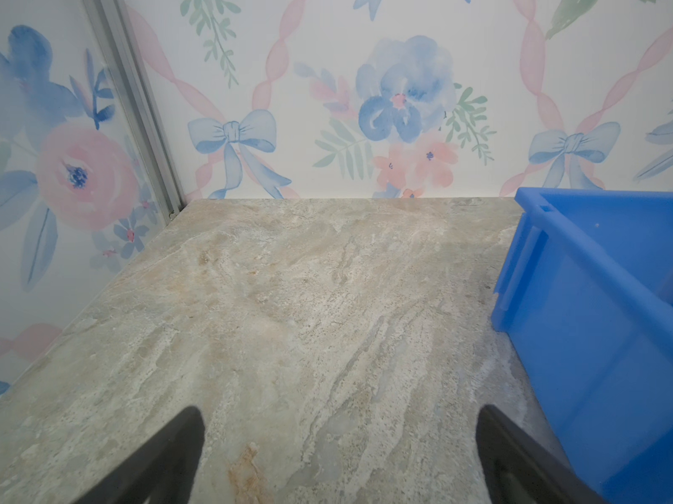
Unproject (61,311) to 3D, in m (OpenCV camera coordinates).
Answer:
(-0.307, 0.062, 0.319)

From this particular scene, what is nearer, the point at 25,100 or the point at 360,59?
the point at 25,100

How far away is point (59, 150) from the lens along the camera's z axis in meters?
0.321

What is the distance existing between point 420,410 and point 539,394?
0.085 metres

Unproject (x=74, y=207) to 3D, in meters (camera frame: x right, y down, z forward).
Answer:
(-0.308, -0.049, 0.339)

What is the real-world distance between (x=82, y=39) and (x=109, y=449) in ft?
1.410

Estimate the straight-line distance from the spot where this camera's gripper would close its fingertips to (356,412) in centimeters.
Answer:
11.8

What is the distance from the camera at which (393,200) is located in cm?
47.4

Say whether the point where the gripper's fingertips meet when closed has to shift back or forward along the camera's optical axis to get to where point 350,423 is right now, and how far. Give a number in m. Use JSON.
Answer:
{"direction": "forward", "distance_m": 0.099}

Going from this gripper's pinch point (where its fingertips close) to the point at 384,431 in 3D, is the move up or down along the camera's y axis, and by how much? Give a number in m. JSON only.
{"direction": "down", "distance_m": 0.060}

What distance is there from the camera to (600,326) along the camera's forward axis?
144mm

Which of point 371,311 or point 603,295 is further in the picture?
point 371,311

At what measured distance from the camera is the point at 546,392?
7.44 inches

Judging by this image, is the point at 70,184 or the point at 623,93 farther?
the point at 623,93

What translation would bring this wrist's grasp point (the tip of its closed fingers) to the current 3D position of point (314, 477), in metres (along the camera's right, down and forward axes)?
(-0.013, 0.074, 0.074)

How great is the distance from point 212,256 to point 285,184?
202mm

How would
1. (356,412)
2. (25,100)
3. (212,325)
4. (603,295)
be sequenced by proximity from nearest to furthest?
(603,295) → (356,412) → (212,325) → (25,100)

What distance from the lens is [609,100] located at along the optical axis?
44.1cm

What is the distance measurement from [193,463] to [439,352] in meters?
0.200

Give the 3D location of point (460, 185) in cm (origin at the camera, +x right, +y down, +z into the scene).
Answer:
(22.3, -11.2, 50.4)

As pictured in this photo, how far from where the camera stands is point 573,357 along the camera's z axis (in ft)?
0.534

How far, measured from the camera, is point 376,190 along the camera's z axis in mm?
509

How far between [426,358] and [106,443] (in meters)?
0.232

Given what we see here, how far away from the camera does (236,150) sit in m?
0.477

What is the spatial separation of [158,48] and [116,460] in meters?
0.467

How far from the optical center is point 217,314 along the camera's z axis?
0.276 m

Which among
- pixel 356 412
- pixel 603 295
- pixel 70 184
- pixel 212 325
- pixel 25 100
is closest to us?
pixel 603 295
